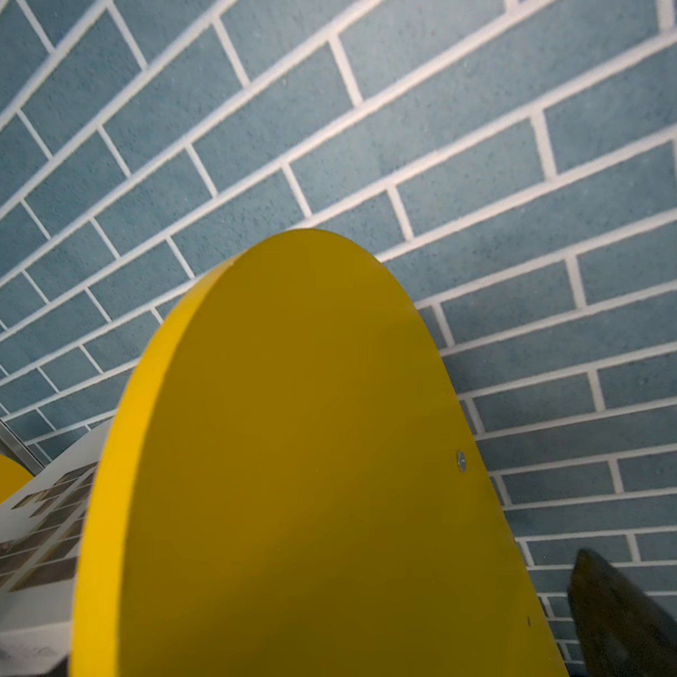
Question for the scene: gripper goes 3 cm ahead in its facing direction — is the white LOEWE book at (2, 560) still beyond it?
Yes
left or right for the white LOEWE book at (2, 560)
left
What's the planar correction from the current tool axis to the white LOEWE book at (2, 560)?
Left 18.1 cm, then down 7.9 cm
